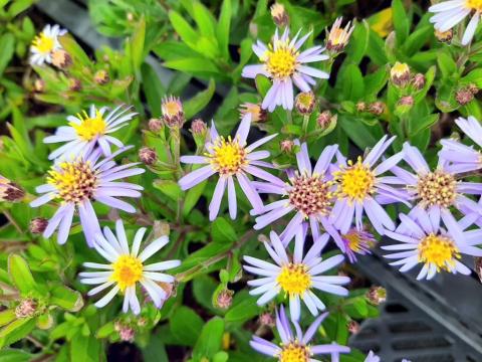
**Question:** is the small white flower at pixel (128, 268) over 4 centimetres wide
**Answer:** no

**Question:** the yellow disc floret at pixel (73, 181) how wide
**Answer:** 1.2 centimetres

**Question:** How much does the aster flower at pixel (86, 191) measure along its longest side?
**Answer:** 3.3 centimetres

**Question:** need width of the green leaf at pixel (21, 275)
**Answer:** 0.6 centimetres

